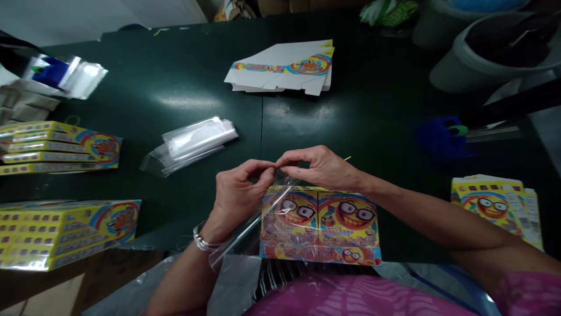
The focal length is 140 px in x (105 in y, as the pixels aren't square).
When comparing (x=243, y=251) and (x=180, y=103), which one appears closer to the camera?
(x=243, y=251)

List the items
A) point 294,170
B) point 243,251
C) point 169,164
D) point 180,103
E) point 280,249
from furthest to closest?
point 180,103 → point 169,164 → point 243,251 → point 280,249 → point 294,170

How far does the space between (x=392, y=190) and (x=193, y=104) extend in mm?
661

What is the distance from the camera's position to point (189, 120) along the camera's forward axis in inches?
19.73

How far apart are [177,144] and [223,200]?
41.0cm

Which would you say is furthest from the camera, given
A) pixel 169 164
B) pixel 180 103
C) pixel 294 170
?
pixel 180 103

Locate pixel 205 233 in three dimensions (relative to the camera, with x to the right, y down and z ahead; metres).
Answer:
(-0.093, 0.126, 0.174)

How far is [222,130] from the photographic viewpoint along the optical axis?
440mm

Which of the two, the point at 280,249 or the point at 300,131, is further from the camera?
the point at 300,131

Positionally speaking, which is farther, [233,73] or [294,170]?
[233,73]

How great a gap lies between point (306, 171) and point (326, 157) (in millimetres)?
35

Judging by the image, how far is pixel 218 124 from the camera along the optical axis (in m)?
0.452

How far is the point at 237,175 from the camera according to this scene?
0.541ft

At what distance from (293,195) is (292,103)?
0.413 m

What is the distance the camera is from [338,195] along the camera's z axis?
0.249m

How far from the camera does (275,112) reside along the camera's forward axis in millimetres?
473

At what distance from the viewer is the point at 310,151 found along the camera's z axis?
172mm

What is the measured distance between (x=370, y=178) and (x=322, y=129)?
0.320 m

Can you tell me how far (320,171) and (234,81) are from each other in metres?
0.540

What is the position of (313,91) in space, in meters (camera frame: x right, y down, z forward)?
(0.115, -0.287, 0.450)

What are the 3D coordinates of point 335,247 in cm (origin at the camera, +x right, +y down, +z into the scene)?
(9.7, 20.0, 23.3)

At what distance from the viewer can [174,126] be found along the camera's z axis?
500mm

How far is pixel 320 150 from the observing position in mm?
169
